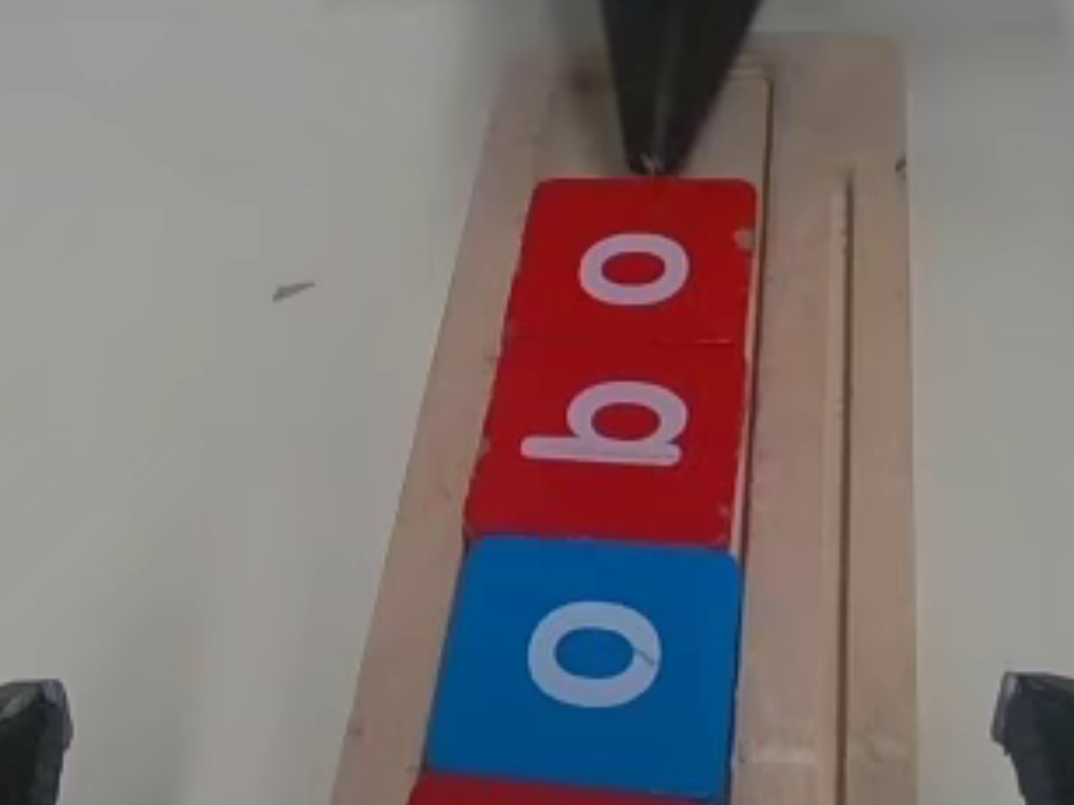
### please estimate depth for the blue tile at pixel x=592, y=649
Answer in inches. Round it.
The camera is 5 in from the blue tile at pixel x=592, y=649.

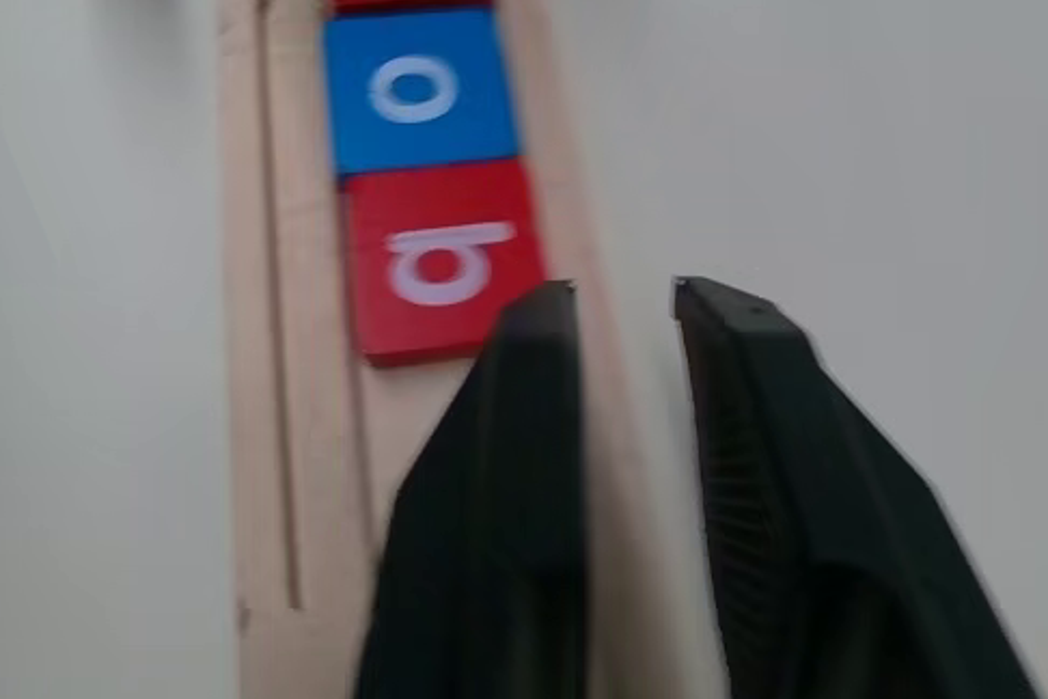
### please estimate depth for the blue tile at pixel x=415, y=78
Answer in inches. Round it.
The camera is 5 in from the blue tile at pixel x=415, y=78.

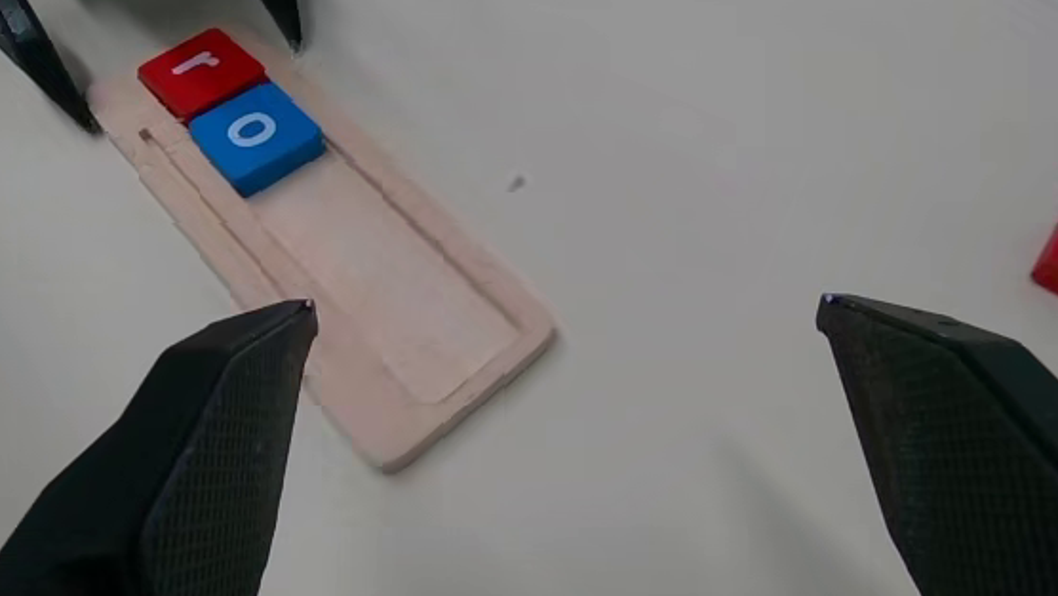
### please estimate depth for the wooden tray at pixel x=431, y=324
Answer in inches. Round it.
The camera is 8 in from the wooden tray at pixel x=431, y=324.

